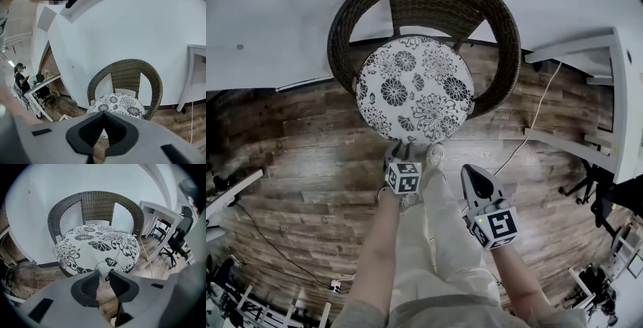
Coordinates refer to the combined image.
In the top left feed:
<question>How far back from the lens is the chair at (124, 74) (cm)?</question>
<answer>49.0cm.</answer>
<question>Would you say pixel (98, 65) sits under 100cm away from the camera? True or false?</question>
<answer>True.</answer>
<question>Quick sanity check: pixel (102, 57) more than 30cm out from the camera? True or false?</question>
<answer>True.</answer>
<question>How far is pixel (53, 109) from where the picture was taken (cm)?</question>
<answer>127.4cm.</answer>
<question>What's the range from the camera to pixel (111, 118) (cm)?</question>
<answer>8.0cm.</answer>
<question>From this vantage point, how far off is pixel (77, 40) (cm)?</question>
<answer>61.2cm.</answer>
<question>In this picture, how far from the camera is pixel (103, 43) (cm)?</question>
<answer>51.7cm.</answer>
